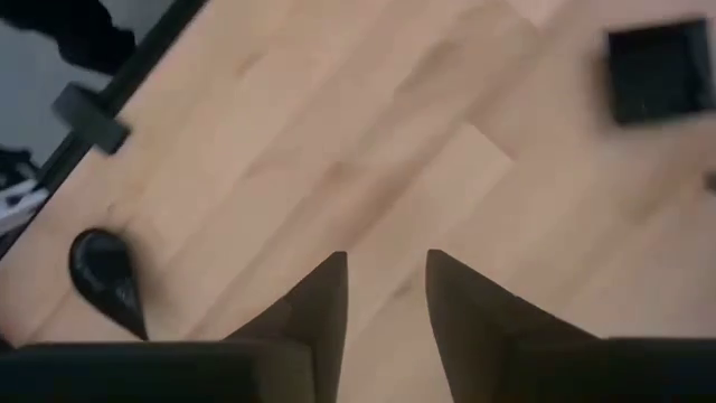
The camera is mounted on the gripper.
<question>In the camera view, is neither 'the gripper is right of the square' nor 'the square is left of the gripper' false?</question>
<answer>no</answer>
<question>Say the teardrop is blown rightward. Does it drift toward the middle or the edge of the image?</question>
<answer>the middle</answer>
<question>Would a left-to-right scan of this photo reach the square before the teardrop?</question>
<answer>no</answer>
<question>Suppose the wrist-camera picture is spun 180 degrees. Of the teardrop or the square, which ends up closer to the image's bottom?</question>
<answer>the square</answer>
